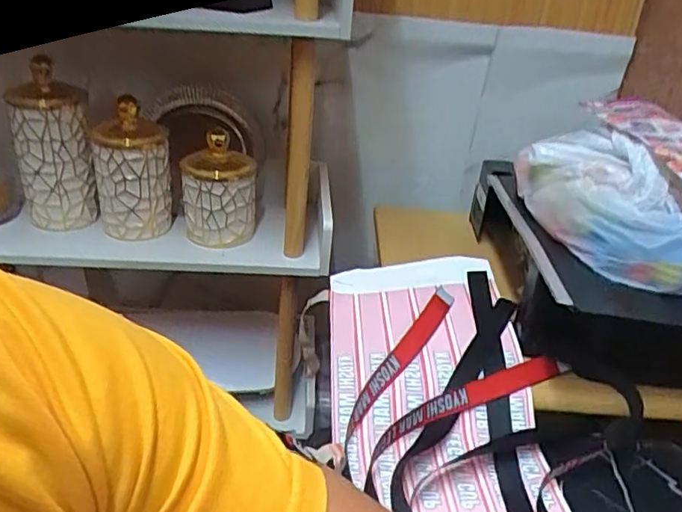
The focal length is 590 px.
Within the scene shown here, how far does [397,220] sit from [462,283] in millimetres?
325

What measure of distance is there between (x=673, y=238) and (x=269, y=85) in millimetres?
757

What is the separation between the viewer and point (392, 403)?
0.607 metres

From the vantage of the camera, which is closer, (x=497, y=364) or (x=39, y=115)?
(x=497, y=364)

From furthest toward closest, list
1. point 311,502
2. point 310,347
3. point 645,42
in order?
point 645,42
point 310,347
point 311,502

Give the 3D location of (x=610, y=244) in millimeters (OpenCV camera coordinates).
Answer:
(271, -11, 599)

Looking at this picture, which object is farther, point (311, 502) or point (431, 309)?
point (431, 309)

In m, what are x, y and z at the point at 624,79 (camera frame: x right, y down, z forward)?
(0.531, -0.331, 1.118)

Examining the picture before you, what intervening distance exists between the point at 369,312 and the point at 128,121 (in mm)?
460

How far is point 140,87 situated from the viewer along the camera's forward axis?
1098mm

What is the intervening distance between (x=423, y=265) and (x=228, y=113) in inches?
19.77

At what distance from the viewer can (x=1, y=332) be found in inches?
8.09

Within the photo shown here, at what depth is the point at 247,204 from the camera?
0.880m

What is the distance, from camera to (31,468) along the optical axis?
0.196 meters

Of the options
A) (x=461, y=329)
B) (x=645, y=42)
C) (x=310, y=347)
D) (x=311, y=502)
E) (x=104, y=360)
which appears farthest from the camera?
(x=645, y=42)

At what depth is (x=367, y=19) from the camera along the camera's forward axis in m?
1.211

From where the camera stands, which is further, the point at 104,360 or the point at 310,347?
the point at 310,347

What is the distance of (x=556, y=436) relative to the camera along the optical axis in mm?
612

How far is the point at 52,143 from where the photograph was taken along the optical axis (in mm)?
834

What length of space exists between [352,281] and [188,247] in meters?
0.266

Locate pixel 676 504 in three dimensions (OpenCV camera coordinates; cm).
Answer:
(31.4, 23.2, 56.0)

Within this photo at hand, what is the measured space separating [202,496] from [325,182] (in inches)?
30.16

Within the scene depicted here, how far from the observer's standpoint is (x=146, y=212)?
0.861m
